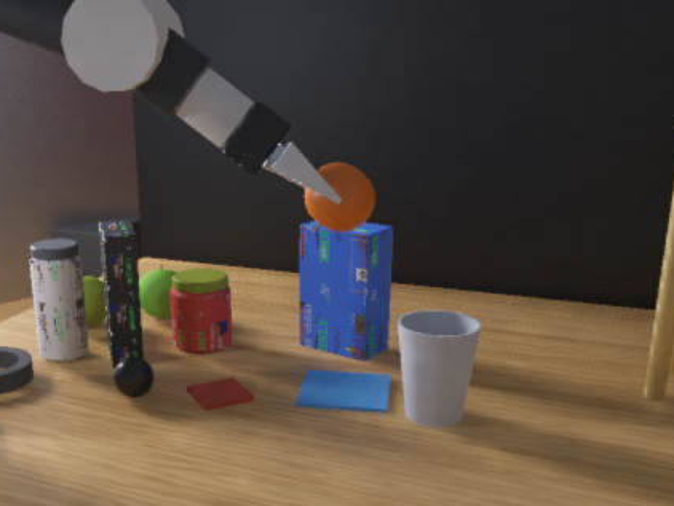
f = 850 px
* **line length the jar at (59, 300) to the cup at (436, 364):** 481 millimeters
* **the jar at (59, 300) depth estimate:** 1045 millimeters
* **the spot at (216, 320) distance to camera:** 1103 millimeters
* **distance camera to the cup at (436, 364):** 891 millimeters
